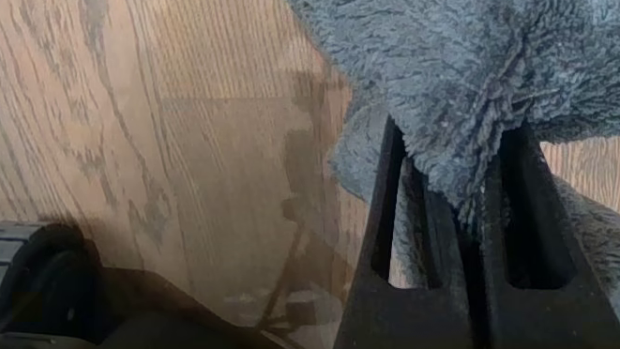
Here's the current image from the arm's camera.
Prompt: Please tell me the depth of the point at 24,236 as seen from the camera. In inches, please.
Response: approx. 20.7 in

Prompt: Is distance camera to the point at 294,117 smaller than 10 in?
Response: no

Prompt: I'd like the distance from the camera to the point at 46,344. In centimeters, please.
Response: approx. 41.3 cm

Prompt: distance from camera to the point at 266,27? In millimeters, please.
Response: approx. 475 mm

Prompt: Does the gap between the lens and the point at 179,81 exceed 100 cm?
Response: no

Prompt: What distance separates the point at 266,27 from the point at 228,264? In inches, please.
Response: approx. 8.8 in

